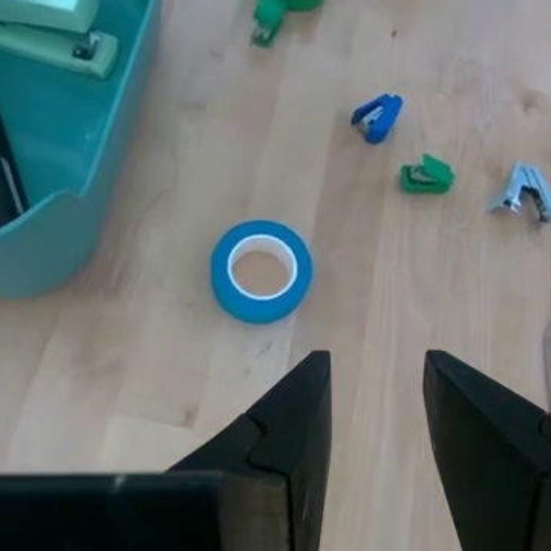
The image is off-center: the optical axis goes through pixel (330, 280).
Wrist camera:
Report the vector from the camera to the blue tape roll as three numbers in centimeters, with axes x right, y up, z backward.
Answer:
(-4.2, 2.8, -31.1)
